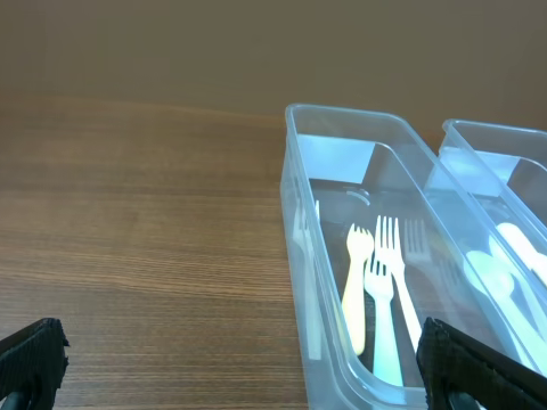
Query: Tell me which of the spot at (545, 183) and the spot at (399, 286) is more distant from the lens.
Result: the spot at (545, 183)
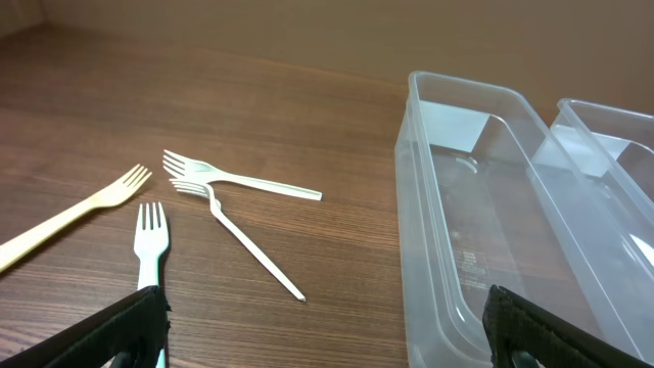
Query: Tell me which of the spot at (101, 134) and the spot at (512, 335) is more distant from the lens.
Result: the spot at (101, 134)
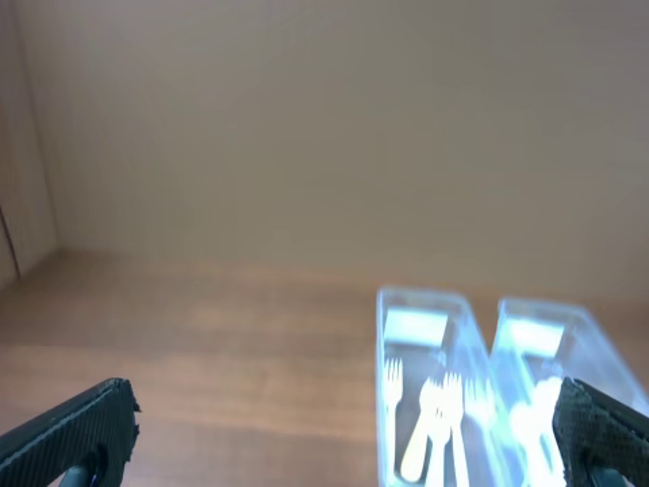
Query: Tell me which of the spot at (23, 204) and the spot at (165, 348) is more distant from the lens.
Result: the spot at (23, 204)
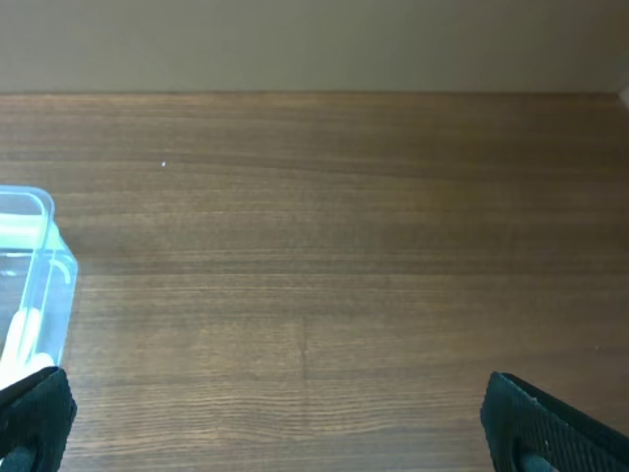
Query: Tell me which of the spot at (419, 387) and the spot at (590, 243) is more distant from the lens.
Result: the spot at (590, 243)
